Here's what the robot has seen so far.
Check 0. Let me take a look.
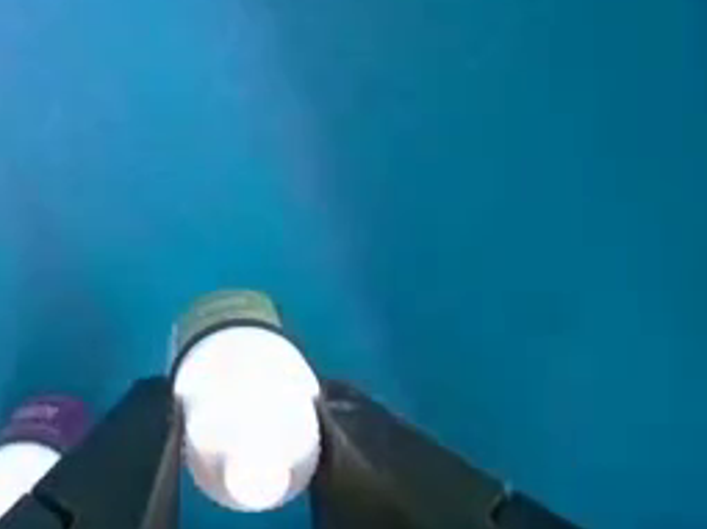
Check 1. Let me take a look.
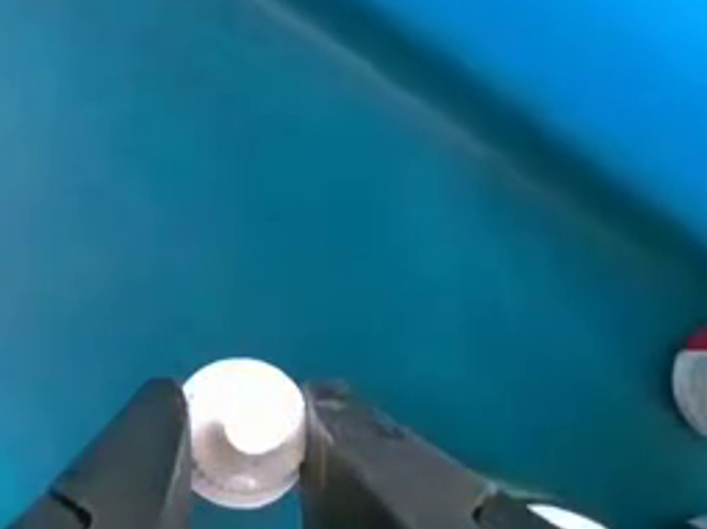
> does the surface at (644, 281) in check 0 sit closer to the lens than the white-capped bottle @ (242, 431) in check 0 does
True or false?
false
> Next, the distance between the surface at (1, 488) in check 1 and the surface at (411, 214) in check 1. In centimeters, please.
about 7.9 cm
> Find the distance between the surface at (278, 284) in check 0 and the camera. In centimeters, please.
about 15.0 cm
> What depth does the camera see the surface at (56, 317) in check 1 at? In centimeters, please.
about 13.7 cm
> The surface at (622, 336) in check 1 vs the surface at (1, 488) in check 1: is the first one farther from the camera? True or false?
true
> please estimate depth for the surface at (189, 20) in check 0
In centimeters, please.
about 14.1 cm
